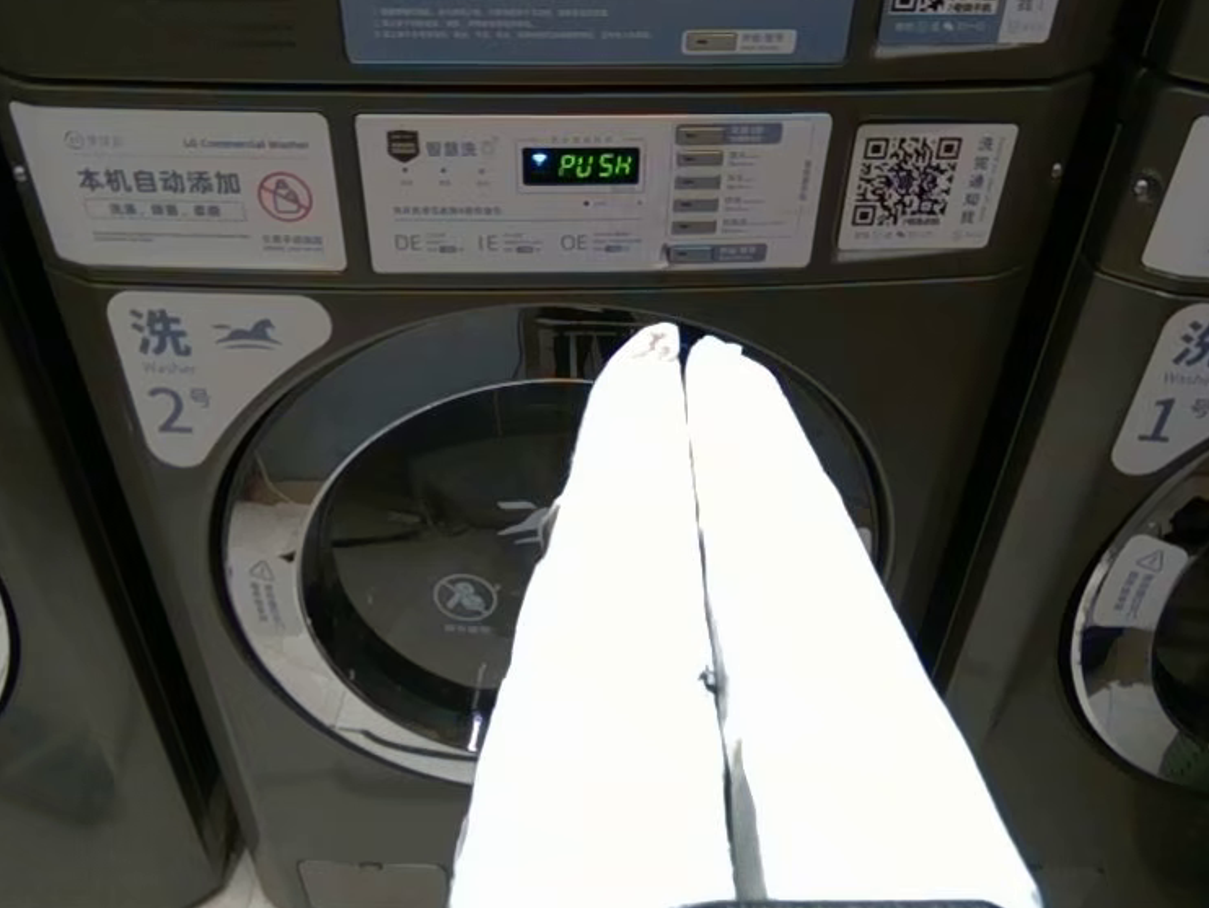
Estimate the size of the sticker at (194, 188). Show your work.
Physical size ~ 18.3 cm
Endpoints: (34, 183), (337, 194)
Size in the image = sqrt((337 - 34)**2 + (194 - 183)**2) = 303 px
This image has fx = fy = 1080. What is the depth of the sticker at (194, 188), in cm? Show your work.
Depth = focal length * physical size / size in the image = 1080 * 18.3 / 303 = 65.2 cm
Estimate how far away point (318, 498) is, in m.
0.816
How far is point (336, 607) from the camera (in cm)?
90.4
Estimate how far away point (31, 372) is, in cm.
78.2
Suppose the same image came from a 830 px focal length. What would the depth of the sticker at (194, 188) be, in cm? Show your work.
Depth = focal length * physical size / size in the image = 830 * 18.3 / 303 = 50.1 cm
